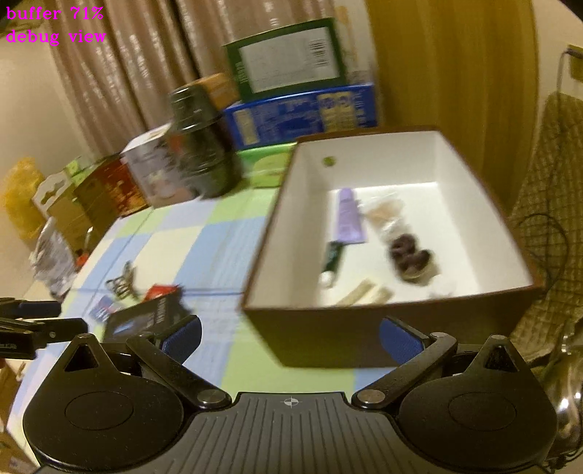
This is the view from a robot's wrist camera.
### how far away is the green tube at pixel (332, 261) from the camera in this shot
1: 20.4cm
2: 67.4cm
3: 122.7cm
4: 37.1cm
4

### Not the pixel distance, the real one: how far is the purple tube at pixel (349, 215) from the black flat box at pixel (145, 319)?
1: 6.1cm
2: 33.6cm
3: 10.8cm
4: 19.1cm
2

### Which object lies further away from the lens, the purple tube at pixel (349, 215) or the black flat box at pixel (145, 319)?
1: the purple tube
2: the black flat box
1

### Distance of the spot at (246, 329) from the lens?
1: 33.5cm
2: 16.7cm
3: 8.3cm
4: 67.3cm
1

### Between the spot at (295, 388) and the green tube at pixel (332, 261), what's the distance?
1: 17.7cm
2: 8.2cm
1

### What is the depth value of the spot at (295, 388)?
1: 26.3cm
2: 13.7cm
1

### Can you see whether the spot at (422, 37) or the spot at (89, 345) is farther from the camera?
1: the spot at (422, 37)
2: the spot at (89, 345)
1

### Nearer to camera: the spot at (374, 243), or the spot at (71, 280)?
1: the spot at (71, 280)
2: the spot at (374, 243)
2

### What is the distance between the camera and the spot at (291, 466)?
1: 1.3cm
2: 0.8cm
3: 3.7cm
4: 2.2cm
3

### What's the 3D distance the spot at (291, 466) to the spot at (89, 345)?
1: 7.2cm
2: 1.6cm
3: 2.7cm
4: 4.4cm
1

